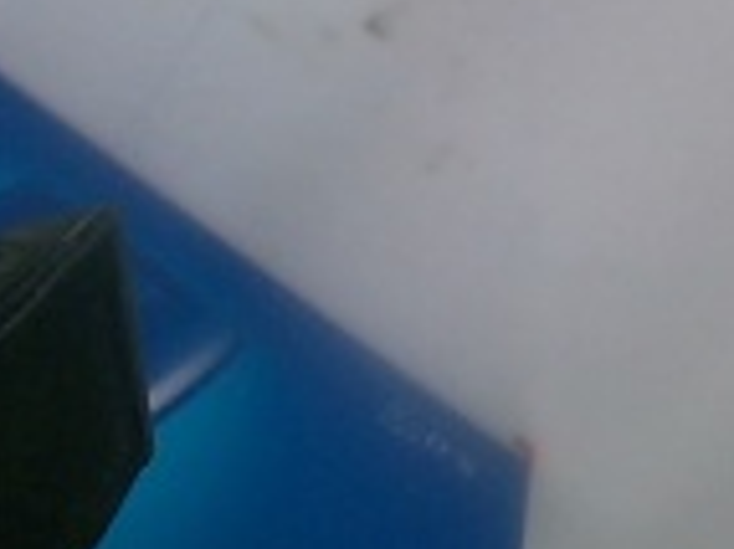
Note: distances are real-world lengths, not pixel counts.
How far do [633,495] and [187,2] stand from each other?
19.8 cm

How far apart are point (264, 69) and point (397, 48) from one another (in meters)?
0.039

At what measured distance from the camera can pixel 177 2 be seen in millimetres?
324

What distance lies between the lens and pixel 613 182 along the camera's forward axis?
0.317 meters

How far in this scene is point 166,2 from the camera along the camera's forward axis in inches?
12.77

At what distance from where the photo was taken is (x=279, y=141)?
12.99 inches

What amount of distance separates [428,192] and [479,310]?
0.127ft

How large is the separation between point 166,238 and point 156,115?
39mm

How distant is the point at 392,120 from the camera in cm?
32.3

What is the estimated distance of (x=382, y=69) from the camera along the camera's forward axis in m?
0.319

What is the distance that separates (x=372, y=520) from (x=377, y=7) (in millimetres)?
140

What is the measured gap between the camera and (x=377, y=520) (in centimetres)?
26.7

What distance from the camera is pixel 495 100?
1.036 ft

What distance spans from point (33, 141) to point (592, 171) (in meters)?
0.152

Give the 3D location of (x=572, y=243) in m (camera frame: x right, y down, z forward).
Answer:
(0.061, -0.009, 0.324)

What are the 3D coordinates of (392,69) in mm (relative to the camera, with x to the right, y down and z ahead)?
(8, -59, 318)

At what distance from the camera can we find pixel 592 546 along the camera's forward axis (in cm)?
35.0

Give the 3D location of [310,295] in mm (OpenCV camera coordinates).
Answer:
(-15, 5, 342)
